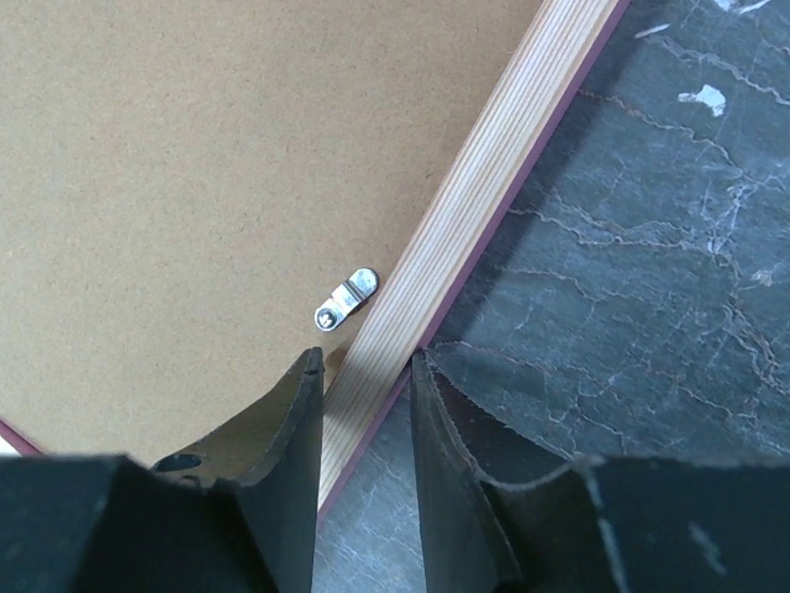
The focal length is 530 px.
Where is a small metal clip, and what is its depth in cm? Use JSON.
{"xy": [358, 287], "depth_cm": 15.6}
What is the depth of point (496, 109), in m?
0.14
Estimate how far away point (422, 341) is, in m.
0.15
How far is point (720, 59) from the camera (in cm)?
13.1
